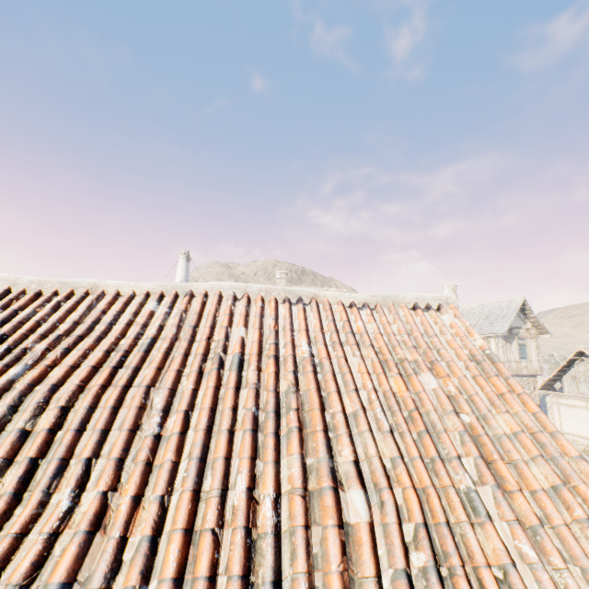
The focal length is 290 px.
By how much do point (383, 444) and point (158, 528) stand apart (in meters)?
1.73

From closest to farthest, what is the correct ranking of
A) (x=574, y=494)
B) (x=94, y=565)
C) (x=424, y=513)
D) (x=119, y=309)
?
(x=94, y=565) → (x=424, y=513) → (x=574, y=494) → (x=119, y=309)

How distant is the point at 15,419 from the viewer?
2.36 metres

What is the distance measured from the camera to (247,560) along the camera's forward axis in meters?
1.75

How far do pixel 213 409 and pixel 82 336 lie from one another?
1750 mm

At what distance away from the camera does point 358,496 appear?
2.09 m

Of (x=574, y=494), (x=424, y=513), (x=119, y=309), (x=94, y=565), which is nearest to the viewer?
(x=94, y=565)

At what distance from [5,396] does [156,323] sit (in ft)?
4.44

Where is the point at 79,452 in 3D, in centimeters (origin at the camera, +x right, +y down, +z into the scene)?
(-160, 118, 220)

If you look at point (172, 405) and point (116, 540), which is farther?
point (172, 405)

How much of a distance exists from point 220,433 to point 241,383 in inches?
21.4

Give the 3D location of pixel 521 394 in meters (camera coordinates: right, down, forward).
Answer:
(2.32, 1.02, 3.01)

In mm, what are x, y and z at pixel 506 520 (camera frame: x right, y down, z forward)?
(1477, 1573, 2051)

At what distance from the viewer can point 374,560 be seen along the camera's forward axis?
5.93 ft

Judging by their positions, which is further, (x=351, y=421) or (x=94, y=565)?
(x=351, y=421)

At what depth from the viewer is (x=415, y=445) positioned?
243cm

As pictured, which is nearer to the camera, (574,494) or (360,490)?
(360,490)

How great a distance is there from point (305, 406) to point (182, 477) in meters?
1.11

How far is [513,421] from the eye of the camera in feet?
8.87

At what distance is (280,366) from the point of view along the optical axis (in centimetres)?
309

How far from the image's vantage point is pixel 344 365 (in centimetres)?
310

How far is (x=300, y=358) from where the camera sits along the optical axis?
320cm

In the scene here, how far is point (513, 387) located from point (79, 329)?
15.5 feet
